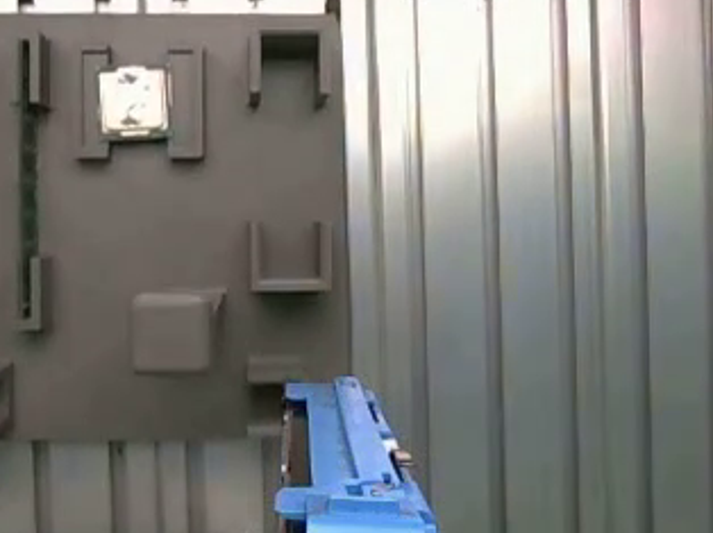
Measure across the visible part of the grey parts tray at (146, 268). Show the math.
Physical size ≈ 21.6 cm
Opposite edges: (141, 17), (141, 438)
Size in pixels = 438 - 17 = 421 px
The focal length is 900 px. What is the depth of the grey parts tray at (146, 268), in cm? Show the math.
Depth = focal length · physical size / size in pixels = 900 · 21.6 / 421 = 46.2 cm
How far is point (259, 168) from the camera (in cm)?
46.1
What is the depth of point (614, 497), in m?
0.479
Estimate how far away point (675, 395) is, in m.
0.480
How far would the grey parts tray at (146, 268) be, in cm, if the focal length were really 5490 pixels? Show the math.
Depth = focal length · physical size / size in pixels = 5490 · 21.6 / 421 = 281.7 cm
